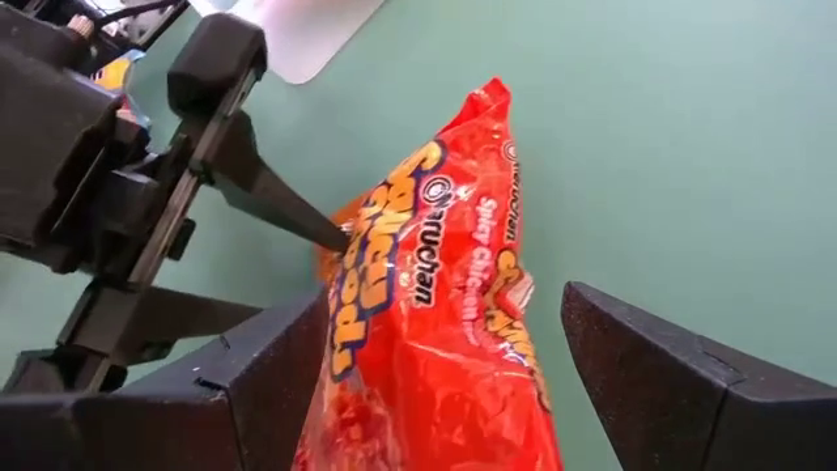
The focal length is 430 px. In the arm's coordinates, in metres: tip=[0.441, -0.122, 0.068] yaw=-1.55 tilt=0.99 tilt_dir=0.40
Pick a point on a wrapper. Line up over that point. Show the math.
Wrapper: pixel (432, 326)
Spot straight below the gripper: (484, 329)
Gap right in the picture ≈ -0.013 m
Gap up in the picture ≈ 0.001 m
Picture right, in the arm's axes = (cos(yaw), sin(yaw)) = (cos(-1.55), sin(-1.55)) = (0.021, -1.000)
Picture up, in the arm's axes = (-sin(yaw), cos(yaw)) = (1.000, 0.021)
Move = gap right · picture right + gap up · picture up = -0.013 · (0.021, -1.000) + 0.001 · (1.000, 0.021) = (0.001, 0.013) m
Goal = tip + move = (0.441, -0.122) + (0.001, 0.013) = (0.442, -0.109) m
Length of the move = √(0.001² + 0.013²) = 0.013 m
Lined up to begin with (within 0.02 m)? 0.013 < 0.02, so yes
